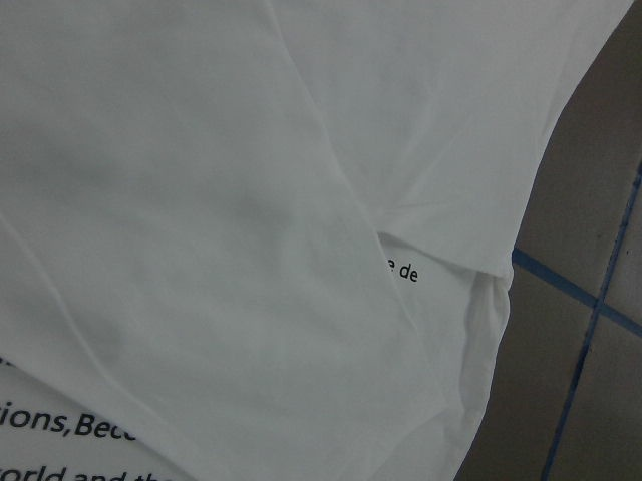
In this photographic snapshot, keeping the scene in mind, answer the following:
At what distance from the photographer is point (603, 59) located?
1.171 feet

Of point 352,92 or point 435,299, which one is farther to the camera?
point 435,299

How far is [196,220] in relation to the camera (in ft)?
0.642

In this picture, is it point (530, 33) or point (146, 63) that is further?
point (530, 33)

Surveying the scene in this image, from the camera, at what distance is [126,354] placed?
0.187 m

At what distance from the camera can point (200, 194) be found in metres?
0.195

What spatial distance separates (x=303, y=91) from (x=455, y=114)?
10.3 cm

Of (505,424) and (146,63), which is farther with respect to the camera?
(505,424)

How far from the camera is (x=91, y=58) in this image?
168 mm

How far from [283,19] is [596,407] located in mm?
424

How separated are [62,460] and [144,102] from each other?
0.470 feet

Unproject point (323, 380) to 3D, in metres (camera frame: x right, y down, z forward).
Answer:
(0.001, 0.072, 0.245)

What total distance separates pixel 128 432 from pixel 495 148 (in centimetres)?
25.4

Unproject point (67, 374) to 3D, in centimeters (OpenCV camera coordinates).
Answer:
(-9.6, 5.0, 17.7)

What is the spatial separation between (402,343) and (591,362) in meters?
0.235

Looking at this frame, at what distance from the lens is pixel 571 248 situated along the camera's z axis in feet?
1.199

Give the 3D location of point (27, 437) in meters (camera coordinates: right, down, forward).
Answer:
(-0.110, 0.073, 0.174)

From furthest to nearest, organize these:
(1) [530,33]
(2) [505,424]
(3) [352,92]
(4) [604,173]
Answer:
(4) [604,173] → (2) [505,424] → (1) [530,33] → (3) [352,92]

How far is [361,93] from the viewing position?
234mm

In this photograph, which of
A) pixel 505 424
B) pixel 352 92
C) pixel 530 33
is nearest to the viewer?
pixel 352 92

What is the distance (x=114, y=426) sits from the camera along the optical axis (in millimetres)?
191

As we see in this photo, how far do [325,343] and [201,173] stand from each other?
107 millimetres

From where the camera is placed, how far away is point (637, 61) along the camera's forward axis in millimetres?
384
